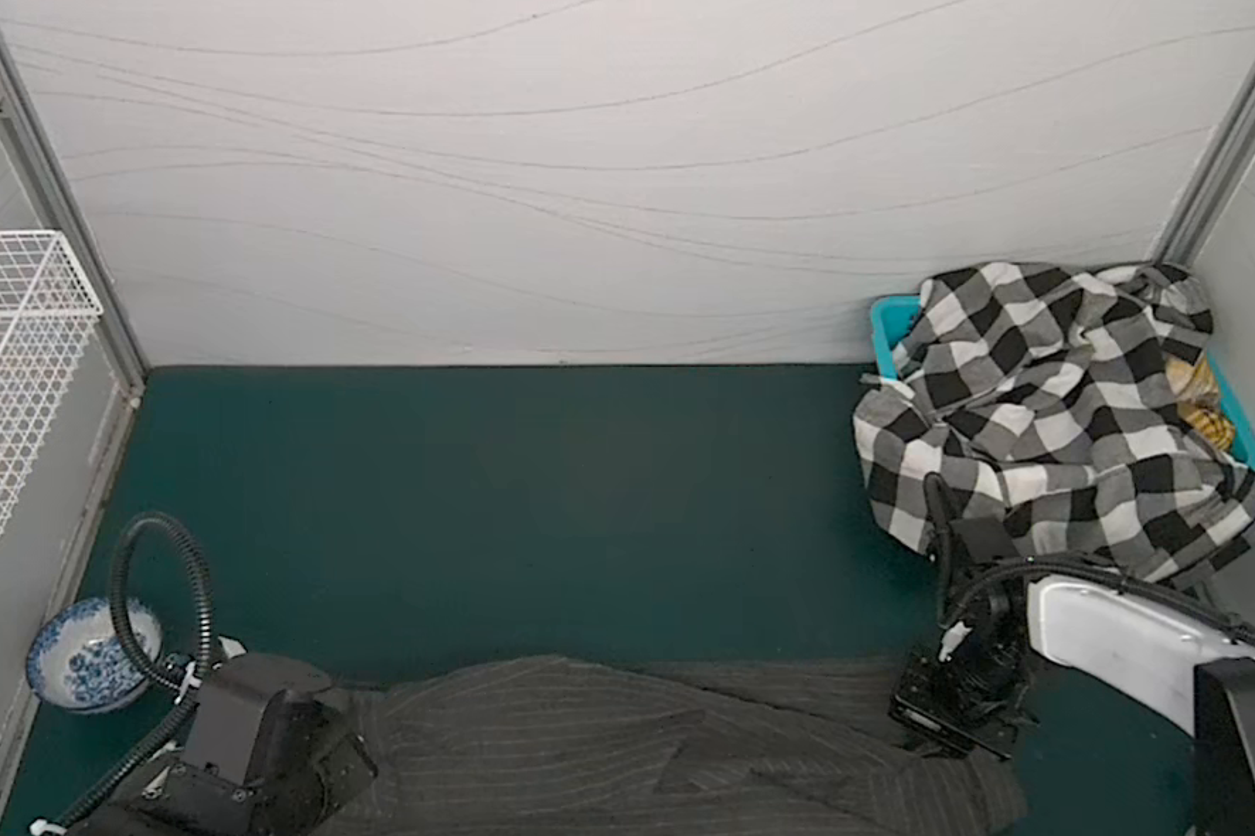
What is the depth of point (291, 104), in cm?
102.2
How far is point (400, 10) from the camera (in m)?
0.936
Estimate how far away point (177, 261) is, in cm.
116.1
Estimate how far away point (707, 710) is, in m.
0.943
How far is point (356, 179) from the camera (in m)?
1.081
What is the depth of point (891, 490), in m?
1.045
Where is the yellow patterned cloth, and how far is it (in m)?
(1187, 380), 1.082 m
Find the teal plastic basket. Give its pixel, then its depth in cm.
(891, 320), 116.8 cm
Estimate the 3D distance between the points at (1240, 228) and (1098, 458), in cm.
31.2
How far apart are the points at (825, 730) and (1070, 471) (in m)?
0.358
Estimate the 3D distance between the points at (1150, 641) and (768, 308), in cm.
70.1
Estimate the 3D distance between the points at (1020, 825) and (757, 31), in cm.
74.2
